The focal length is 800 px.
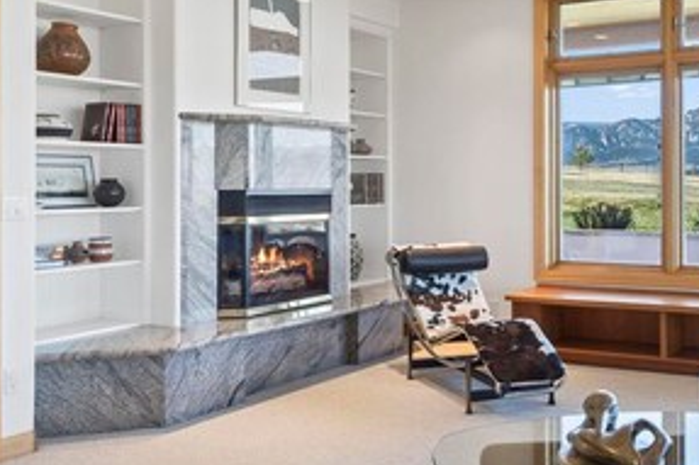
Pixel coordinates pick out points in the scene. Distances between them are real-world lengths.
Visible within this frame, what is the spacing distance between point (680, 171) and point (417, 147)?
217 cm

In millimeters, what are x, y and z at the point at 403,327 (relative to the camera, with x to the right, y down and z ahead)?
(421, 706, 6002)

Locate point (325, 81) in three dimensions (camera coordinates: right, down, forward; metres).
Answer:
(-0.16, -1.09, 5.75)

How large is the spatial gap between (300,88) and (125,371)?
2.24m

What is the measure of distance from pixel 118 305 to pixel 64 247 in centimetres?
49

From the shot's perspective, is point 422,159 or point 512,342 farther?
point 422,159

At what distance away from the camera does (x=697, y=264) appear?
215 inches

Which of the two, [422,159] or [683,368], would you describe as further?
[422,159]

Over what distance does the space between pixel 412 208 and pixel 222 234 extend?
2.13m

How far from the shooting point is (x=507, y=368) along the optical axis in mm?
4387

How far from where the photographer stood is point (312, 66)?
5.64m

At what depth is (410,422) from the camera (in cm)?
427

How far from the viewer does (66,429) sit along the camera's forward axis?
4.28 meters

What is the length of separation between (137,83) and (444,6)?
109 inches

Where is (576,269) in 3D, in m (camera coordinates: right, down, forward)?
(1.75, 0.28, 5.95)

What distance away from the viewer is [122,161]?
16.1ft

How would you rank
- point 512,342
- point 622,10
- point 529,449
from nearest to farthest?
1. point 529,449
2. point 512,342
3. point 622,10

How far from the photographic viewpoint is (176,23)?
472 cm

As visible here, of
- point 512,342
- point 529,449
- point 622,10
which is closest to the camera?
point 529,449

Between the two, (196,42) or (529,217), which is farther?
(529,217)

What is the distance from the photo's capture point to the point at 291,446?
13.0 ft

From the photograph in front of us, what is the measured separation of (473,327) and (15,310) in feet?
8.03

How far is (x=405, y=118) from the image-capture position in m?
6.73
